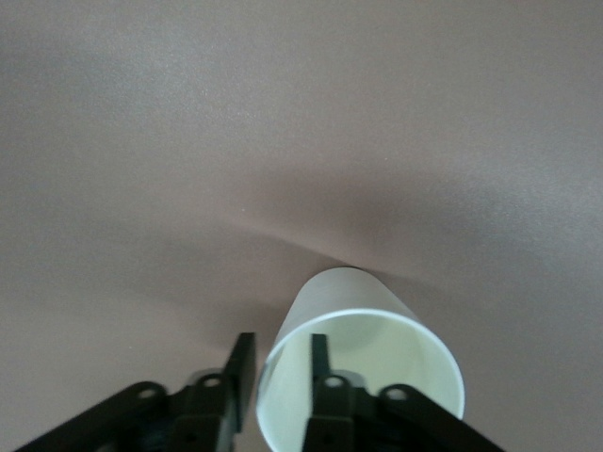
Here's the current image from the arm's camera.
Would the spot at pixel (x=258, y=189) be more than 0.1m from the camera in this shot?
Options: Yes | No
Yes

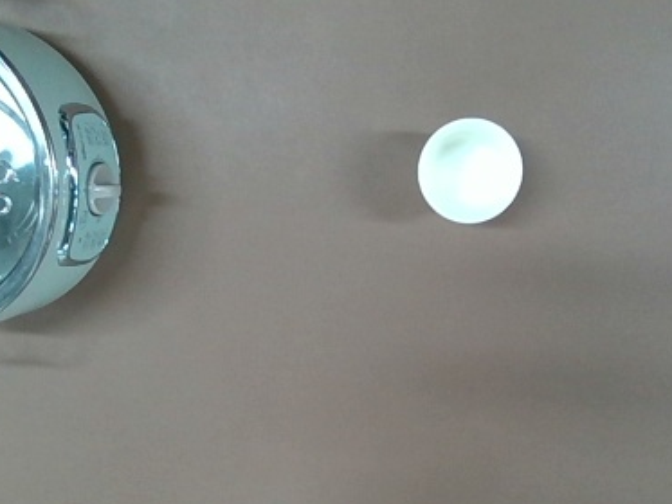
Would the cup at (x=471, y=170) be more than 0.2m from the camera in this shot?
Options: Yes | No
Yes

